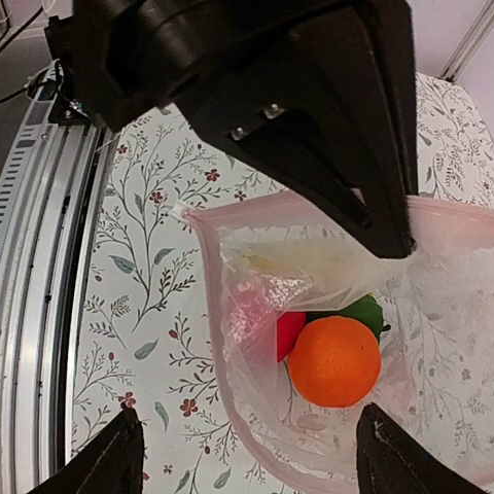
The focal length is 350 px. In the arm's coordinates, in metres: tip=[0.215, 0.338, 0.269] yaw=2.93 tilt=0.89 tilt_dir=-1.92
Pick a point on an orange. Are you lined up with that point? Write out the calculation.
Orange: at (336, 355)
Going straight down, the gripper lands at: (208, 406)
Offset right in the picture ≈ 0.090 m
Offset up in the picture ≈ 0.037 m
Picture right, in the arm's axes = (cos(yaw), sin(yaw)) = (cos(2.93), sin(2.93)) = (-0.978, 0.210)
Picture up, in the arm's axes = (-sin(yaw), cos(yaw)) = (-0.210, -0.978)
Move = offset right × picture right + offset up × picture up = 0.090 × (-0.978, 0.210) + 0.037 × (-0.210, -0.978) = (-0.096, -0.017) m
Target = tip + move = (0.215, 0.338) + (-0.096, -0.017) = (0.119, 0.321) m
Length of the move = √((-0.096)² + (-0.017)²) = 0.097 m
Lined up (within 0.02 m)? 0.097 ≥ 0.02, so no
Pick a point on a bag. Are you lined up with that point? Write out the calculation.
Bag: at (474, 376)
Going straight down, the gripper lands at: (208, 406)
Offset right in the picture ≈ 0.348 m
Offset up in the picture ≈ 0.001 m
Picture right, in the arm's axes = (cos(yaw), sin(yaw)) = (cos(2.93), sin(2.93)) = (-0.978, 0.210)
Picture up, in the arm's axes = (-sin(yaw), cos(yaw)) = (-0.210, -0.978)
Move = offset right × picture right + offset up × picture up = 0.348 × (-0.978, 0.210) + 0.001 × (-0.210, -0.978) = (-0.341, 0.072) m
Target = tip + move = (0.215, 0.338) + (-0.341, 0.072) = (-0.126, 0.410) m
Length of the move = √((-0.341)² + 0.072²) = 0.349 m
Lined up (within 0.02 m)? 0.349 ≥ 0.02, so no
